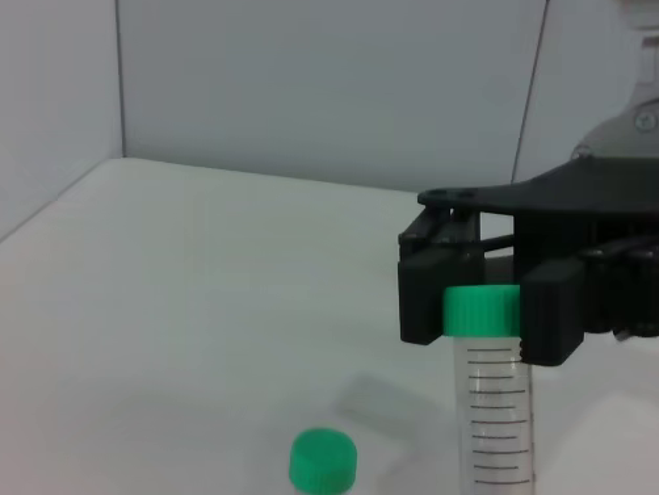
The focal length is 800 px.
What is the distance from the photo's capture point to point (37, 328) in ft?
1.671

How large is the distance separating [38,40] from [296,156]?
0.271 meters

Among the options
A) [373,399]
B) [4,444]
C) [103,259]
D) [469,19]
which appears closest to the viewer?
[4,444]

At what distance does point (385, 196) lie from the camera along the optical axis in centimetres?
76.9

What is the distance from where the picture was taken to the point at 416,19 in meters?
0.725

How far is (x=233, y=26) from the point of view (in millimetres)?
744

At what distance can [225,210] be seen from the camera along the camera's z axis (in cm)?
70.6

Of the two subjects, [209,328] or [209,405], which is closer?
[209,405]

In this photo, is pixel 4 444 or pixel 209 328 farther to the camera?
pixel 209 328

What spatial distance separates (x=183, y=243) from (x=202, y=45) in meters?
0.220

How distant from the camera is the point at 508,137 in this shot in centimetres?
76.5

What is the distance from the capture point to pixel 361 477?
415 mm

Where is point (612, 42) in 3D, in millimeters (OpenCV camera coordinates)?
(246, -179, 718)

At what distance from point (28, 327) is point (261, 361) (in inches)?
6.02

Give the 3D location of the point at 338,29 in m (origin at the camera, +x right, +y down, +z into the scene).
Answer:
(0.007, -0.198, 0.736)

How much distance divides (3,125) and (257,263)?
0.212m

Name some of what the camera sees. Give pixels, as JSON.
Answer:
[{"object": "clear tube", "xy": [494, 460]}]

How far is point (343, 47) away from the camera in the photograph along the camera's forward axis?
743 mm
